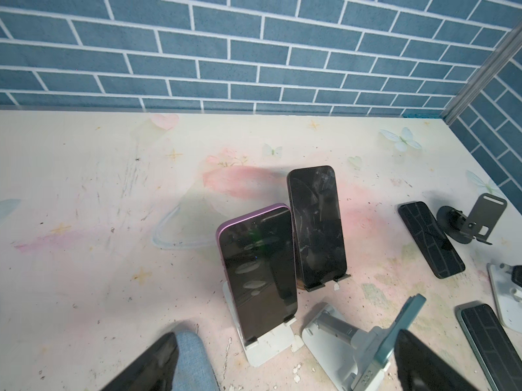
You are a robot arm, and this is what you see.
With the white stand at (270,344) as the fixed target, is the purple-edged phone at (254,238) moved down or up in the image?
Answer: down
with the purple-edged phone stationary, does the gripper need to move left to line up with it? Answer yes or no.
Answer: Yes
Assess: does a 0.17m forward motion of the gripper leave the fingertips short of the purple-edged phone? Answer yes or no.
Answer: No
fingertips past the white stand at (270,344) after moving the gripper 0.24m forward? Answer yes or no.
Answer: Yes
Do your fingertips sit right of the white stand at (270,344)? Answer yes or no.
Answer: Yes
